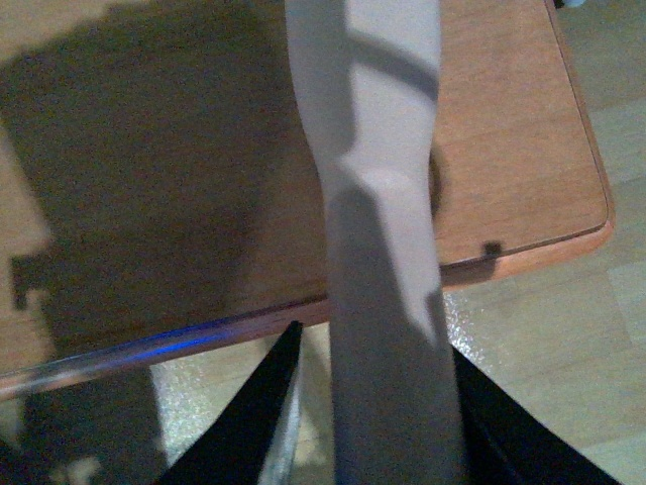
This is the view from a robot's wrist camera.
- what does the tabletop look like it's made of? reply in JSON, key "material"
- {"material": "wood or wood-look laminate"}
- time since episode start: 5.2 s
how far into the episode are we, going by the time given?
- 5.2 s
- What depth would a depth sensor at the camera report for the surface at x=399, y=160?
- 8.9 centimeters
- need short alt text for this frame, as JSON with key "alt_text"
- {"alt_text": "Close-up of a long, smooth pale object in front of a brown wooden-looking tabletop, with dark gripper fingers at the bottom edge"}
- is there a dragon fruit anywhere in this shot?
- No, there's no dragon fruit in view.
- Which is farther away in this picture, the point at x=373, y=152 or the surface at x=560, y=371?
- The surface at x=560, y=371
